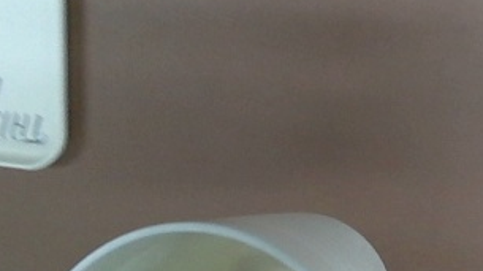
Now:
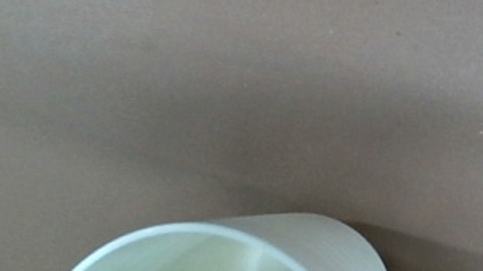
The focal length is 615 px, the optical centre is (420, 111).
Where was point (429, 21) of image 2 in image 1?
out of view
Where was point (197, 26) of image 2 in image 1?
out of view
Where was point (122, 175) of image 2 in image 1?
[467, 92]
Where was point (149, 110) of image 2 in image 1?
[473, 60]
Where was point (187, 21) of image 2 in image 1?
out of view
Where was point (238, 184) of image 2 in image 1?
out of view
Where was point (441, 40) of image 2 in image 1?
out of view
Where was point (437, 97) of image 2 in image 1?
out of view
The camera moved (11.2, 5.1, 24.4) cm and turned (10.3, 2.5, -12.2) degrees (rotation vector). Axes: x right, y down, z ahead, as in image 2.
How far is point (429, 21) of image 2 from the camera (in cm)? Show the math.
Same point in image 1: out of view, so can't triangulate
Depth ≈ 20.4 cm
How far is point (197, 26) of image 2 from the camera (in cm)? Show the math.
Same point in image 1: out of view, so can't triangulate
Depth ≈ 20.9 cm
